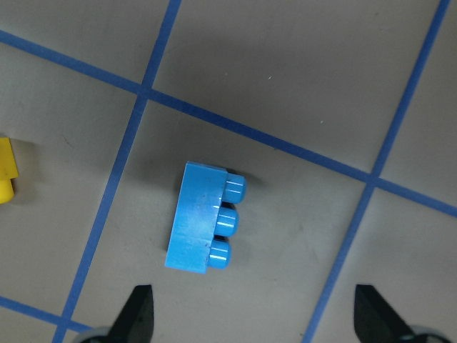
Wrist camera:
Query: If the blue block at (207, 186) were moved to the other side of the yellow block at (8, 169), which way would it travel in the picture, right or left?
Result: Left
Query: Were the photo reflected across its vertical midline, where would the yellow block at (8, 169) end up, left or right?
Result: Right
